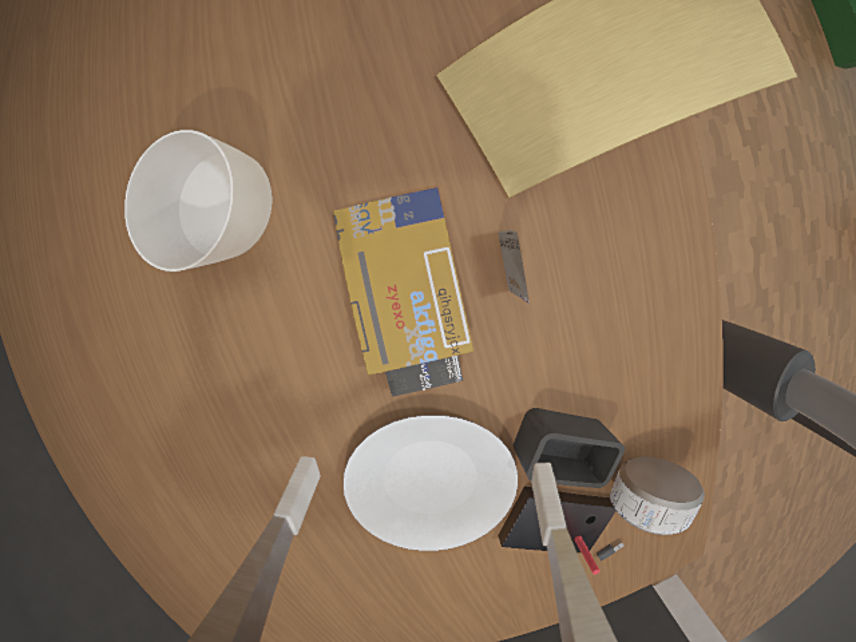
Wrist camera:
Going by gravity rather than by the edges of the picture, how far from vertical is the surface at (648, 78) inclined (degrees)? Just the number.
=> 53
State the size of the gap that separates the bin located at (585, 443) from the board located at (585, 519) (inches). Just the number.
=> 1.3
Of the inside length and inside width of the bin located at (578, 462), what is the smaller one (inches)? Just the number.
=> 1.4
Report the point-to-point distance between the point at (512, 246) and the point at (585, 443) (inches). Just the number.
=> 6.0
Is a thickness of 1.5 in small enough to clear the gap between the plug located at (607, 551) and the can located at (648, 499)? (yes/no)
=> Yes.
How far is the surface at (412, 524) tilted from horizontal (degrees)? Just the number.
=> 30
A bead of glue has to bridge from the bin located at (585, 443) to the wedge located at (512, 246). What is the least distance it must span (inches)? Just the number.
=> 3.9
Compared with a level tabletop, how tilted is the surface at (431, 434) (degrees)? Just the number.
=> 30
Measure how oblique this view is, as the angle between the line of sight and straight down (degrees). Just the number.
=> 13
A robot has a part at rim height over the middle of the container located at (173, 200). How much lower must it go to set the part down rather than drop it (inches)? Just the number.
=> 2.5
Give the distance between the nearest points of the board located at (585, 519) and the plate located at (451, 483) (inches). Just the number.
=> 0.6
